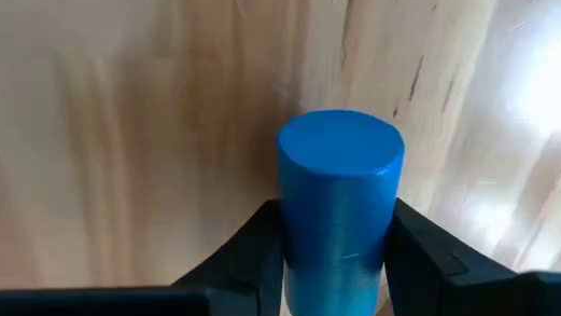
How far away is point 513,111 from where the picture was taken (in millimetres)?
124

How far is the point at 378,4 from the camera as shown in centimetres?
9.5

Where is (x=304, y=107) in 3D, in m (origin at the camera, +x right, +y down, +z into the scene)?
(0.007, -0.015, 0.105)

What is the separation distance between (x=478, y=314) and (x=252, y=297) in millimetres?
39

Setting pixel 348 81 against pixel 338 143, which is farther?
pixel 348 81

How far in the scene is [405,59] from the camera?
0.343ft

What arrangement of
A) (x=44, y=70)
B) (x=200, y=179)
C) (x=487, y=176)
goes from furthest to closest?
(x=487, y=176)
(x=200, y=179)
(x=44, y=70)

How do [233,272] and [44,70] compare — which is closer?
[233,272]

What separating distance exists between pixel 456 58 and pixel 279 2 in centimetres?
6.0

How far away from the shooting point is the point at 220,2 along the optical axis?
0.086m

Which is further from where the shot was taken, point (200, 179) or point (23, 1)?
point (200, 179)

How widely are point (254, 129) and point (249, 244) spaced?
0.130 ft

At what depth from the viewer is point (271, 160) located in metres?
0.111

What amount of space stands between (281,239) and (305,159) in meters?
0.025

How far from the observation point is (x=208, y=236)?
120 millimetres

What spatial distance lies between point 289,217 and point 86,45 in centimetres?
6.4

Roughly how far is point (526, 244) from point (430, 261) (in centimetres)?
13.8

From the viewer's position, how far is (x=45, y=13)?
80 mm

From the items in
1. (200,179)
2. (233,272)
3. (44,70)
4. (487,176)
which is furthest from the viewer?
(487,176)

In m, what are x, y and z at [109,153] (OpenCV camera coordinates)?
(-0.047, -0.001, 0.099)

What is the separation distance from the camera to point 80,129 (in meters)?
0.094

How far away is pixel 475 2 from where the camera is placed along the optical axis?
0.101 metres

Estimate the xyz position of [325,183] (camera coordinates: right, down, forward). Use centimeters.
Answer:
(1.0, 0.5, 7.4)
